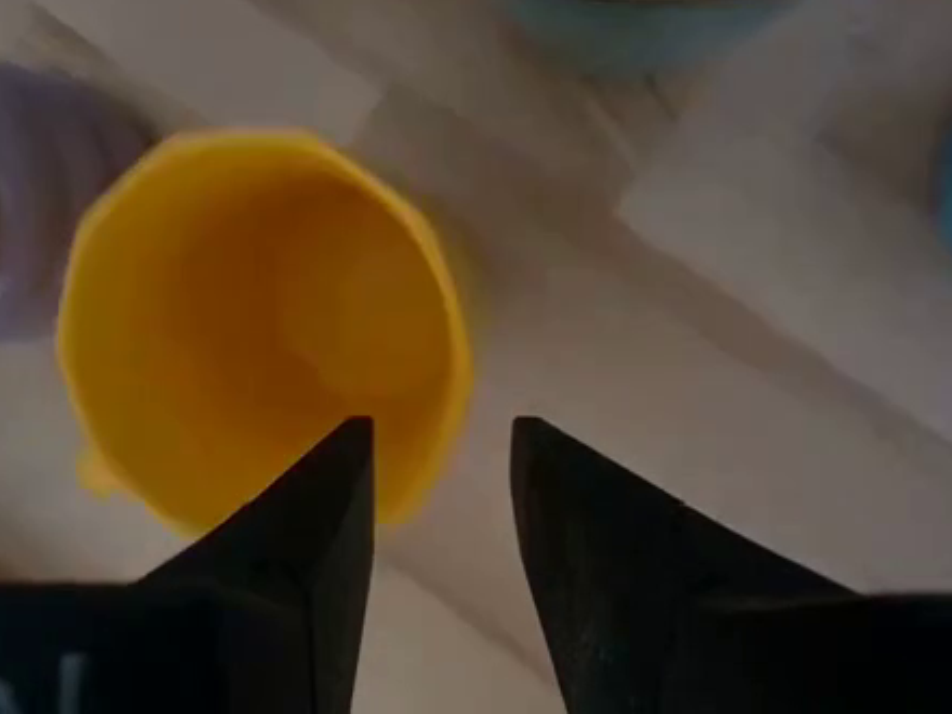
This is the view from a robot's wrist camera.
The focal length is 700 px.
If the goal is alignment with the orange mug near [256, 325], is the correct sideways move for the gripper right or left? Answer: left
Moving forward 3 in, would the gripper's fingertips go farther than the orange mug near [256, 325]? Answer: nope
